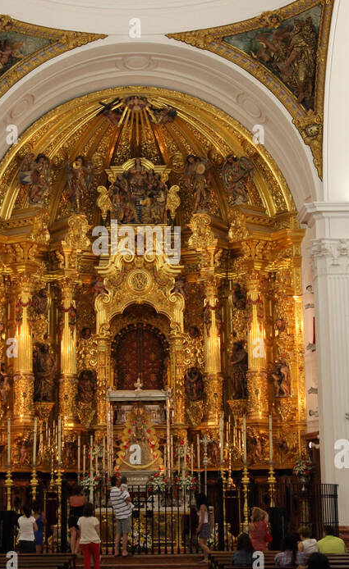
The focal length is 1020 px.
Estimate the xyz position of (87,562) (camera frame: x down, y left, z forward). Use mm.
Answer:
(4628, 1451, 17039)

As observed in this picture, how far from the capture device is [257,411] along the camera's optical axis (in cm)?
2460

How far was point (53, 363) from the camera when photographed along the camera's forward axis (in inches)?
1034

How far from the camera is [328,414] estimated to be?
2133 cm

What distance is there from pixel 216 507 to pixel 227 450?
137 cm

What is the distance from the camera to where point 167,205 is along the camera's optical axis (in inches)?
1052

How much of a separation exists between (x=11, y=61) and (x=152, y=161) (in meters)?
5.84

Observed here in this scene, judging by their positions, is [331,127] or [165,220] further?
[165,220]

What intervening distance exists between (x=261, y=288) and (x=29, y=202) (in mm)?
6160

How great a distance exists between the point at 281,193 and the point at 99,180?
5.18 metres

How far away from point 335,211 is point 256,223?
11.1ft

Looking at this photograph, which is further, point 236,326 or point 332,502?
point 236,326

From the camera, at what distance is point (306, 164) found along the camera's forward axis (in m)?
22.5

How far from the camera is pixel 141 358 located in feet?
88.3

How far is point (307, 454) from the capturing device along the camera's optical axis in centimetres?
2307

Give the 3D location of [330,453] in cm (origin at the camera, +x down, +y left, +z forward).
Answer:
(346, -318, 2107)

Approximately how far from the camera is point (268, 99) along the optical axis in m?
22.4

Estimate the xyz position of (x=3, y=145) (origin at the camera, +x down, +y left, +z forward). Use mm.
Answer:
(-3274, 4016, 23946)

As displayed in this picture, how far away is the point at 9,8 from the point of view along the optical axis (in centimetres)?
2169

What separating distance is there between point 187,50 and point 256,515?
454 inches
